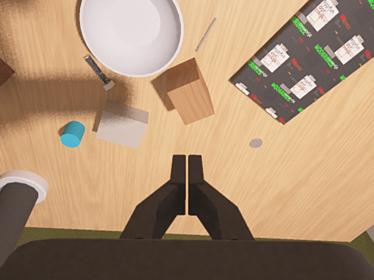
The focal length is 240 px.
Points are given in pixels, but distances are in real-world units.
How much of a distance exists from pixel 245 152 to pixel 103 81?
0.943 ft

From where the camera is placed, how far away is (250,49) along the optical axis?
34.1cm

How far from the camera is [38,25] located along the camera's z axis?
301mm

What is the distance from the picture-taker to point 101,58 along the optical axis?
29.9 centimetres

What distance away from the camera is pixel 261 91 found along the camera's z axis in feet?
1.22

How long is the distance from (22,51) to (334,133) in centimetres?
52.4

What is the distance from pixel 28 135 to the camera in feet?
1.35

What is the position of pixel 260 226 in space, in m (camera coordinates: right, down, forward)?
(0.202, 0.237, 0.670)

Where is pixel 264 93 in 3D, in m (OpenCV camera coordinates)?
(0.119, -0.072, 0.376)

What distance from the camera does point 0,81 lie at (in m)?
0.31

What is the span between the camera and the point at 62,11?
29.3 cm

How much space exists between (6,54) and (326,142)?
545 mm

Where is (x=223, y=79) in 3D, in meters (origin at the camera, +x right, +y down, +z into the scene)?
(0.056, -0.091, 0.369)

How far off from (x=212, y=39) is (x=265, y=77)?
0.10 metres

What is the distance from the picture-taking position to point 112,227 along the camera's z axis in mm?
624

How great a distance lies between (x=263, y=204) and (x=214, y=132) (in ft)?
0.90

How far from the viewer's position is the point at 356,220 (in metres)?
0.68

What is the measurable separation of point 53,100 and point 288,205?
0.56 metres
